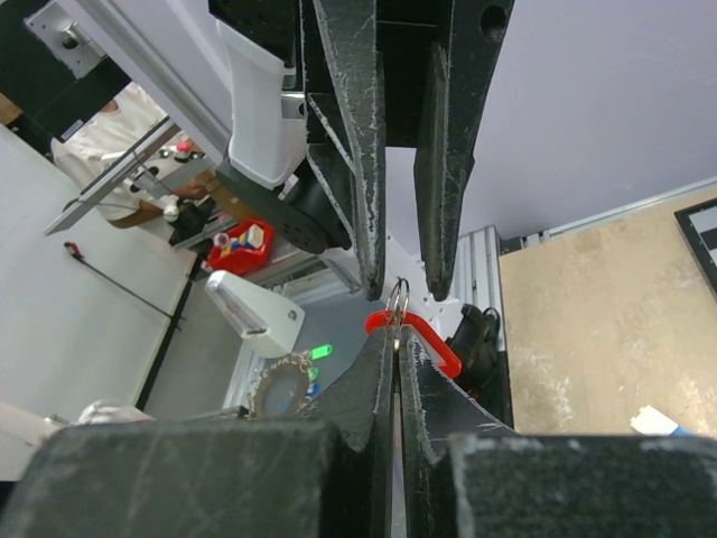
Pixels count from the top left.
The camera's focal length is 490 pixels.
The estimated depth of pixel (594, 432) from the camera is 57.1 centimeters.
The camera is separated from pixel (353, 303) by 97.4 centimeters.
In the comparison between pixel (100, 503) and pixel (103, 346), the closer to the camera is pixel (100, 503).
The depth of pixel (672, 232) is 67.1 centimeters.
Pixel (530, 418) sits 63.0 centimeters from the camera.
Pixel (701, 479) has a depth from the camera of 2.9 centimeters.
